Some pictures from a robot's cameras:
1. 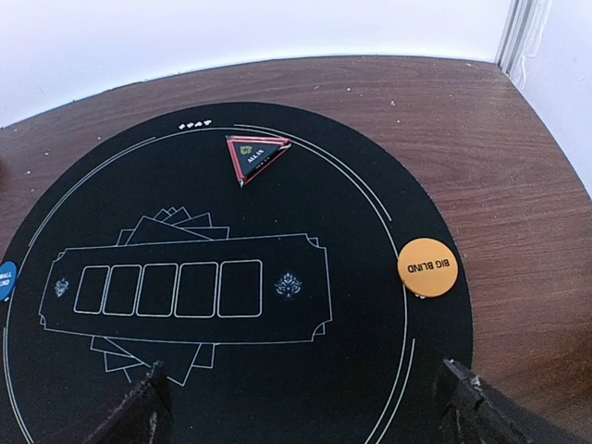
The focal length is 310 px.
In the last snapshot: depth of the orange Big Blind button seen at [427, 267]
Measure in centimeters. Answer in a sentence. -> In camera coordinates, the orange Big Blind button seen at [427, 267] has a depth of 22.2 centimeters.
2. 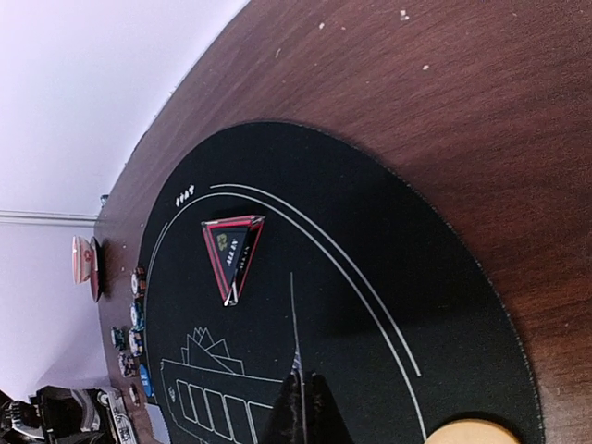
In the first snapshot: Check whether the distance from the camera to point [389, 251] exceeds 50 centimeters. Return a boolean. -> False
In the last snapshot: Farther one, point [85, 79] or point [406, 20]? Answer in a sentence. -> Given point [85, 79] and point [406, 20], the farther one from the lens is point [85, 79].
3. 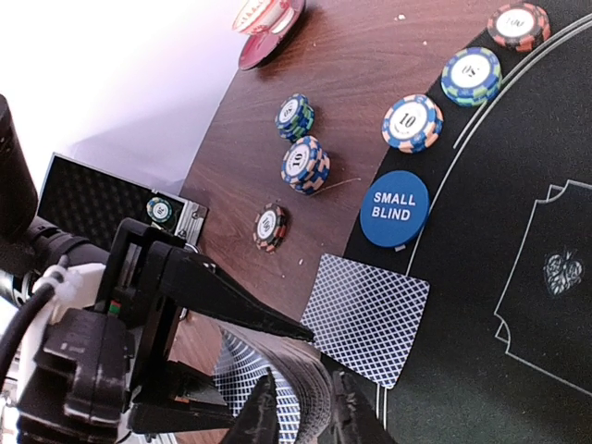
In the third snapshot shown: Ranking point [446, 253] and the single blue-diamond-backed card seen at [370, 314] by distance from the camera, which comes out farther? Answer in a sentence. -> Measured from the camera, the farther of point [446, 253] and the single blue-diamond-backed card seen at [370, 314] is the single blue-diamond-backed card seen at [370, 314].
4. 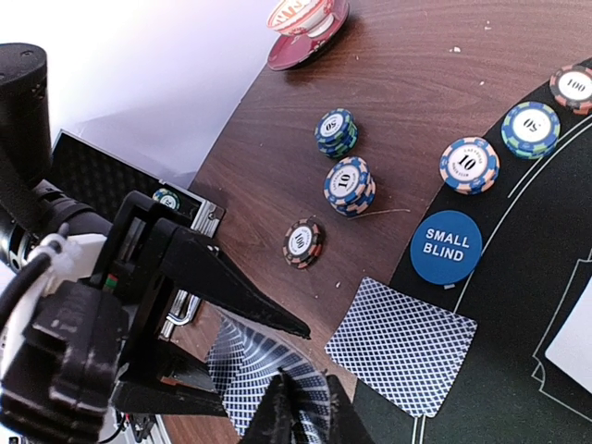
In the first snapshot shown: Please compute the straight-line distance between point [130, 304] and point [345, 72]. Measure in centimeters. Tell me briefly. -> Point [130, 304] and point [345, 72] are 37.3 centimeters apart.
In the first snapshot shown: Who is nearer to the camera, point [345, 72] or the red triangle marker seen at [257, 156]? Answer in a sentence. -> Point [345, 72] and the red triangle marker seen at [257, 156] differ in depth, and the closer of them is the red triangle marker seen at [257, 156].
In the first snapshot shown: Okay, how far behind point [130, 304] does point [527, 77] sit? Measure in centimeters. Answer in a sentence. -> The distance from the camera to point [527, 77] exceeds that to point [130, 304] by 17.4 centimeters.
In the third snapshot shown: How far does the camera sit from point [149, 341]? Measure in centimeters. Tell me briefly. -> Point [149, 341] is at a depth of 12.6 centimeters.
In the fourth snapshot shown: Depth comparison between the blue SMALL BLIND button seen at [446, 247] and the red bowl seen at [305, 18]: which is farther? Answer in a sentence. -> Of the blue SMALL BLIND button seen at [446, 247] and the red bowl seen at [305, 18], the more distant from the viewpoint is the red bowl.
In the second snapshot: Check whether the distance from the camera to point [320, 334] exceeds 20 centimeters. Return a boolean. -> False
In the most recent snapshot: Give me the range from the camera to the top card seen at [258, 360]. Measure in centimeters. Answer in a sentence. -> The distance between the camera and the top card seen at [258, 360] comes out to 11.1 centimeters.
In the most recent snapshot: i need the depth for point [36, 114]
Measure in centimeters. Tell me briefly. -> The range from the camera to point [36, 114] is 9.7 centimeters.
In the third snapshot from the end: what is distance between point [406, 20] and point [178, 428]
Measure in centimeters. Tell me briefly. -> Straight-line distance, point [406, 20] to point [178, 428]: 44.4 centimeters.
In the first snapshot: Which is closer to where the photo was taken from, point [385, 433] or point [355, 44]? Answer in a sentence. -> Out of point [385, 433] and point [355, 44], closest to the camera is point [385, 433].
